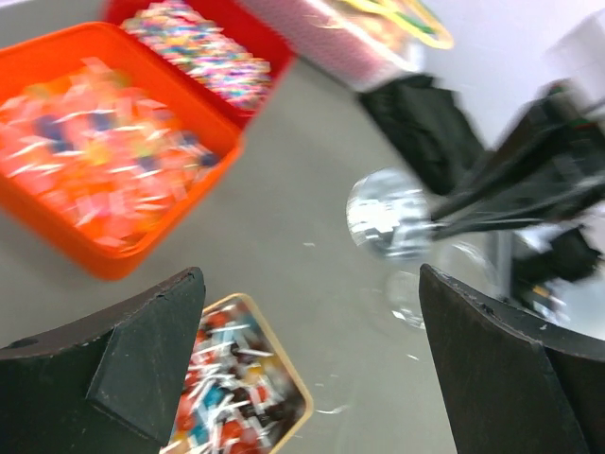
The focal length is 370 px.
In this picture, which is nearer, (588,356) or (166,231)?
(588,356)

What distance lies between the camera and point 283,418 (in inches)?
12.24

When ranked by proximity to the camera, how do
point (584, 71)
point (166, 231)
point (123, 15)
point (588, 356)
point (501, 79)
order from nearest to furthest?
point (588, 356), point (584, 71), point (166, 231), point (123, 15), point (501, 79)

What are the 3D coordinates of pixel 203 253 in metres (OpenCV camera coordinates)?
(-0.102, 0.026, 0.364)

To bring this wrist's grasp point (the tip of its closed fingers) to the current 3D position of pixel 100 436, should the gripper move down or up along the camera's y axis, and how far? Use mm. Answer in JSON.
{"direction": "down", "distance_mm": 26}

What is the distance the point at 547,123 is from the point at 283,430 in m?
0.291

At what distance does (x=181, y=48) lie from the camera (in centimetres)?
45.4

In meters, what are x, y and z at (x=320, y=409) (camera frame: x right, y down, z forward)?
(0.013, 0.175, 0.354)

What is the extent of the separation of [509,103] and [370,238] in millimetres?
696

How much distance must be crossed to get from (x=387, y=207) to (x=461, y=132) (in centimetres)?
56.7

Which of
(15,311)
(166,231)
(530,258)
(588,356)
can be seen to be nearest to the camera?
(588,356)

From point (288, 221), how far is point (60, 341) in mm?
371

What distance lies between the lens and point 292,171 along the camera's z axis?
0.486m

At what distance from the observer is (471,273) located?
603mm

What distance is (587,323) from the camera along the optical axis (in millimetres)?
733

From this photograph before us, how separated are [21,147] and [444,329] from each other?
0.356 metres

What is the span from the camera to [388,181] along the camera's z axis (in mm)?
258

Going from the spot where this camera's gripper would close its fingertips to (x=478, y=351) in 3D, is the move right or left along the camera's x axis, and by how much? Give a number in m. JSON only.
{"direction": "right", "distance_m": 0.043}

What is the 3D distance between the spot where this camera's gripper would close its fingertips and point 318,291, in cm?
27.4

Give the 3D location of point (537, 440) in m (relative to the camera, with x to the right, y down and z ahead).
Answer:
(0.046, 0.042, 0.072)

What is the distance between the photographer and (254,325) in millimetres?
321

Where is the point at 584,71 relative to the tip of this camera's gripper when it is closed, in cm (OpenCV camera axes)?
(12.1, -8.8, 1.2)

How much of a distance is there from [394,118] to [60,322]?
22.46 inches

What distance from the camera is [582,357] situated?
6.0cm

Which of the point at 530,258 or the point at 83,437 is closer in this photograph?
the point at 83,437

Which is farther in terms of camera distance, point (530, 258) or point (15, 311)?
point (530, 258)

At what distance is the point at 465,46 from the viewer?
2.430 feet
